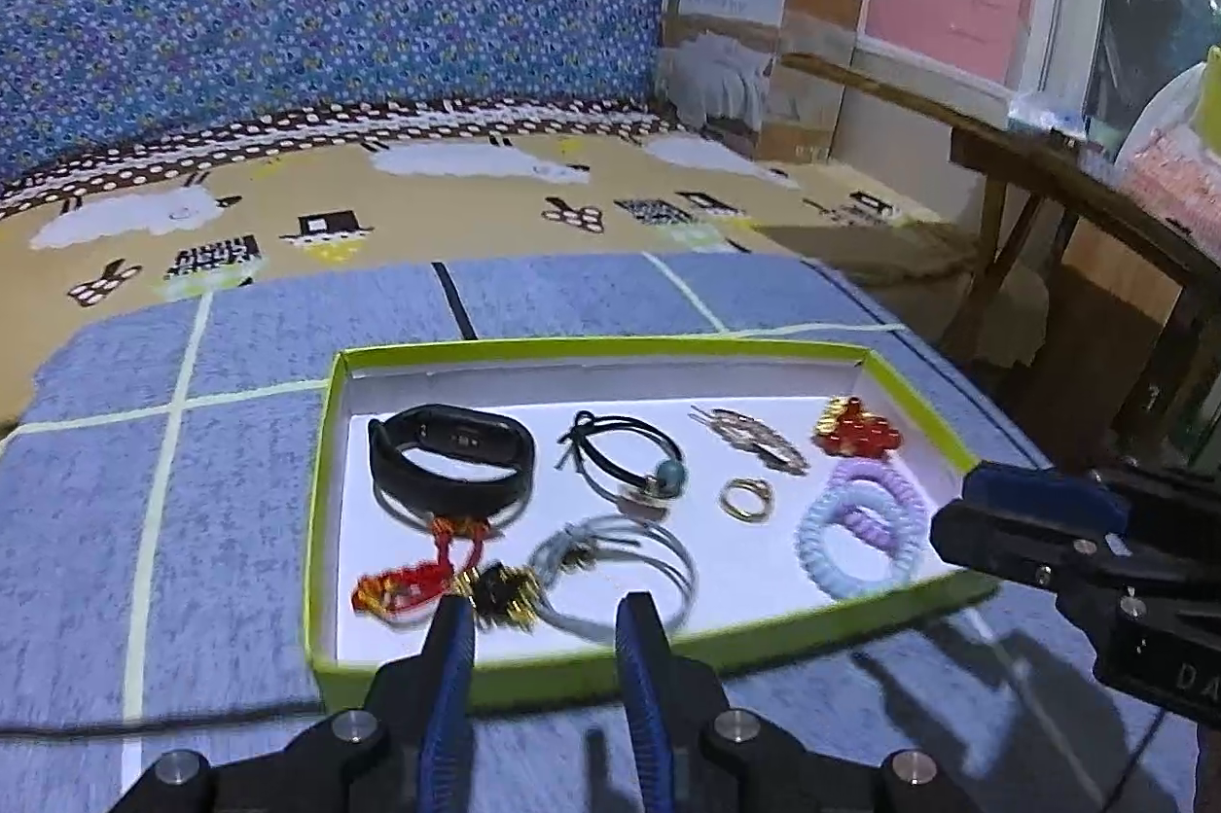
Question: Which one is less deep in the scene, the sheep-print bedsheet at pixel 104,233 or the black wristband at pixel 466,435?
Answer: the black wristband

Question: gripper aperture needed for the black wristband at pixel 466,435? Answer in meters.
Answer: 0.060 meters

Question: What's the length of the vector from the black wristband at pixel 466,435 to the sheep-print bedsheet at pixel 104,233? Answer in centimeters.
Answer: 72.3 centimeters

